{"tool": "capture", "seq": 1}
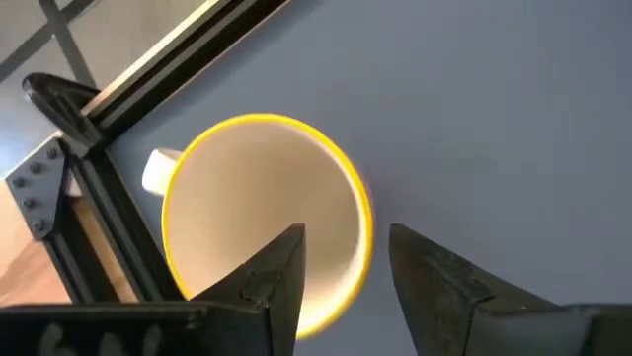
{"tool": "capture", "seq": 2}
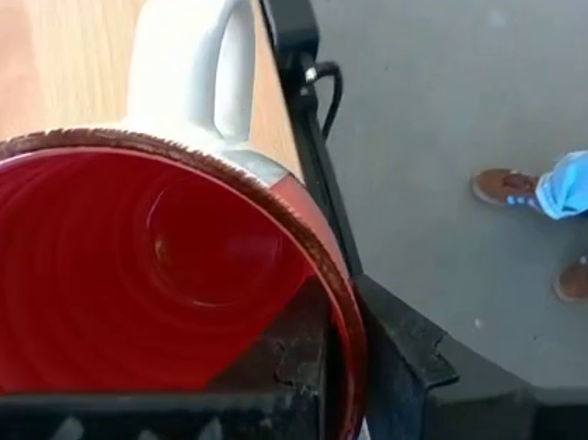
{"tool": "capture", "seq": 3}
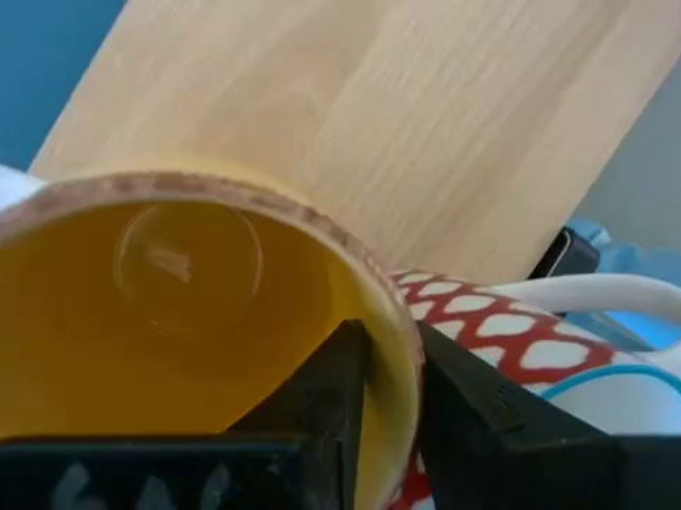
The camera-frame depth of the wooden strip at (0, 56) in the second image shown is 0.24 metres.
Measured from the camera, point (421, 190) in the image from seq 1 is 0.21 metres away.
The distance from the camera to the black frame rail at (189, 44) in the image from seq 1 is 0.23 metres.
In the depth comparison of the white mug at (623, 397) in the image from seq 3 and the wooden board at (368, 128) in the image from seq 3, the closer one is the white mug.
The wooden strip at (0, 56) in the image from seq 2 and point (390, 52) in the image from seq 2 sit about 1.12 metres from each other.
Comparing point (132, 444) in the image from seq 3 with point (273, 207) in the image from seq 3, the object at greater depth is point (273, 207) in the image from seq 3.
